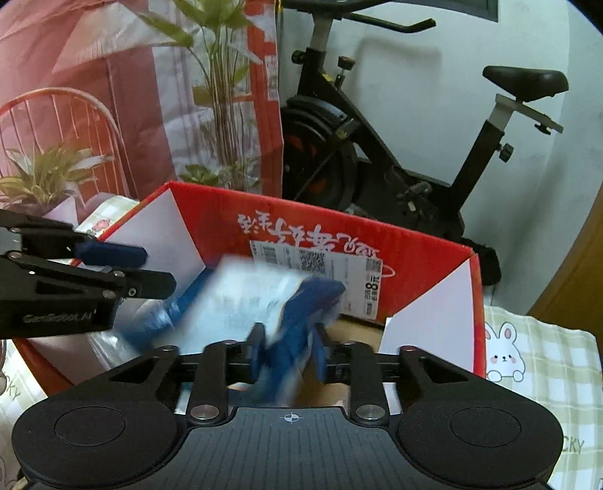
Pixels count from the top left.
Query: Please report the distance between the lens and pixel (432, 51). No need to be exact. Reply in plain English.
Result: In camera coordinates, pixel (432, 51) has a depth of 27 inches.
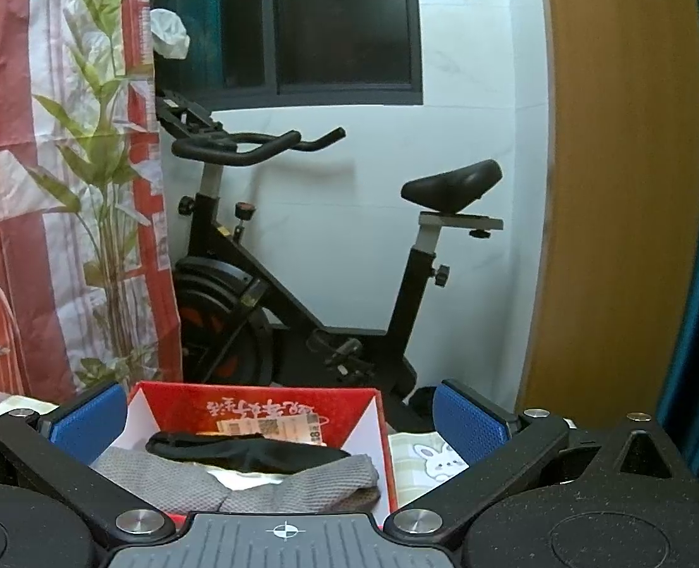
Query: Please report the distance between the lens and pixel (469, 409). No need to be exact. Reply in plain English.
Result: In camera coordinates, pixel (469, 409) has a depth of 4 inches.
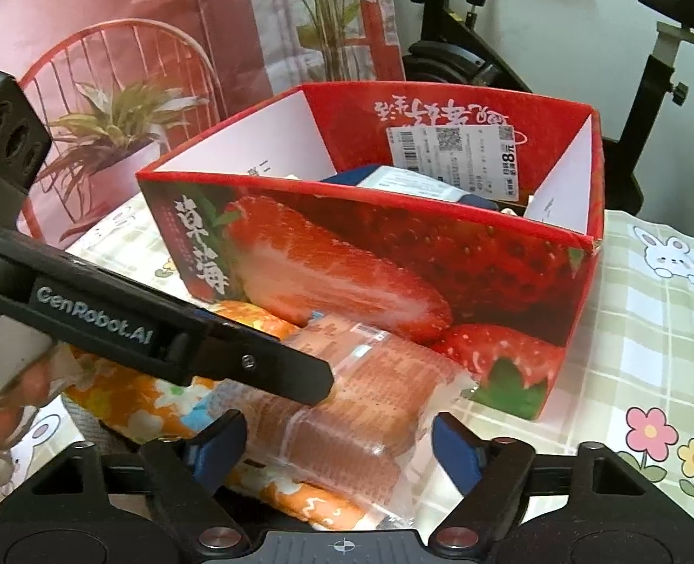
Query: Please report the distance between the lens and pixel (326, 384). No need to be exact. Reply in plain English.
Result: In camera coordinates, pixel (326, 384) has a depth of 6 inches.
